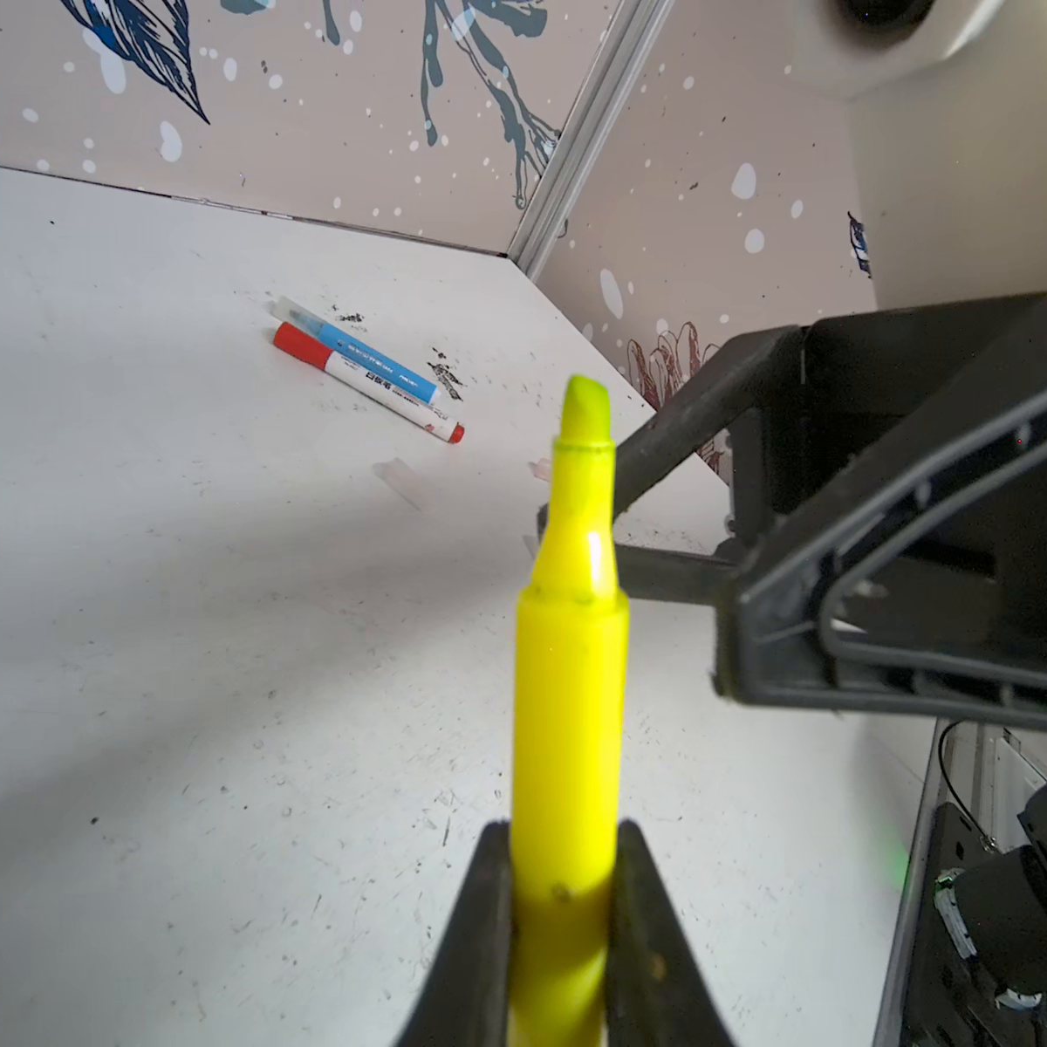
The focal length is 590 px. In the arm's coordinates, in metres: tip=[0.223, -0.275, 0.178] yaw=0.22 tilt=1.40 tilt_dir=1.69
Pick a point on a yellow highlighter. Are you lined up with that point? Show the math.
Yellow highlighter: pixel (575, 608)
Going straight down, the gripper lands at: (552, 851)
Error right in the image ≈ -0.021 m, after correcting for the viewing angle (in raw pixels, the point is right of the landing spot)
Error up in the image ≈ 0.004 m
Image right, in the arm's axes = (cos(yaw), sin(yaw)) = (cos(0.22), sin(0.22)) = (0.976, 0.218)
Image up, in the arm's axes = (-sin(yaw), cos(yaw)) = (-0.218, 0.976)
Move = error right * image right + error up * image up = -0.021 * (0.976, 0.218) + 0.004 * (-0.218, 0.976) = (-0.021, -0.001) m
Target = tip + move = (0.223, -0.275) + (-0.021, -0.001) = (0.202, -0.276) m
Length of the move = sqrt((-0.021)^2 + (-0.001)^2) = 0.021 m
Lined up (within 0.02 m)? 0.021 >= 0.02, so no
